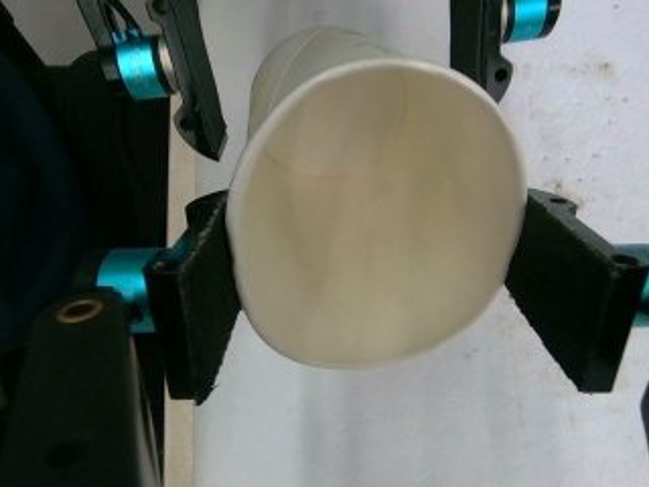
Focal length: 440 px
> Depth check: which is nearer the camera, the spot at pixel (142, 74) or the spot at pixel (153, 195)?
The spot at pixel (142, 74).
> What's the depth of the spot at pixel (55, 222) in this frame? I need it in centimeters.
26.6 centimeters.
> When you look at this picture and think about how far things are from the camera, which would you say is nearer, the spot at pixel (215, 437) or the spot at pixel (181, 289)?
The spot at pixel (181, 289).
